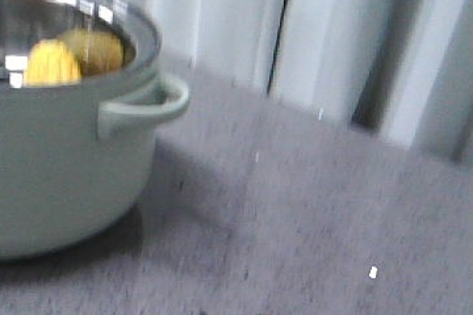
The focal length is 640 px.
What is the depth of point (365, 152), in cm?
69.3
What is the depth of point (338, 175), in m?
0.640
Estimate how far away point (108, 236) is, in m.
0.487
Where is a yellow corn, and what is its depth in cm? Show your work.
Location: (53, 66)
Opposite edges: (28, 62), (76, 62)
Apparent size = 76 - 28 = 48 px
Actual size ≈ 3.9 cm
Distance = focal length * actual size / apparent size = 640 * 3.9 / 48 = 52.0 cm
